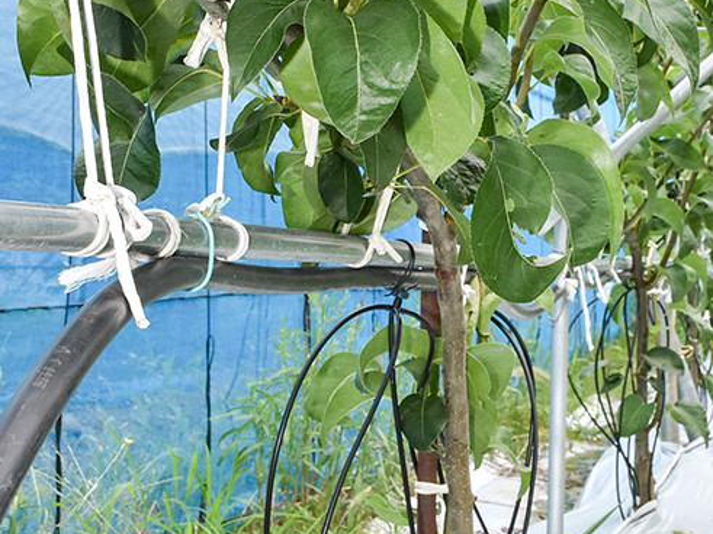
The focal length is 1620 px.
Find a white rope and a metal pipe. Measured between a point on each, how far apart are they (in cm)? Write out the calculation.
White rope: pixel (195, 60), depth: about 107.3 cm
Metal pipe: pixel (558, 434), depth: about 191.0 cm
Difference across the image: about 45.9 cm
Depth difference = 191.0 - 107.3 = 83.7 cm
Total distance = sqrt(difference across the image^2 + depth difference^2) = sqrt(45.9^2 + 83.7^2) = 95.5 cm
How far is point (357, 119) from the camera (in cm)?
99.4
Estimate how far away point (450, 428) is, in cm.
139.5
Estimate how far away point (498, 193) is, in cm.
123.6
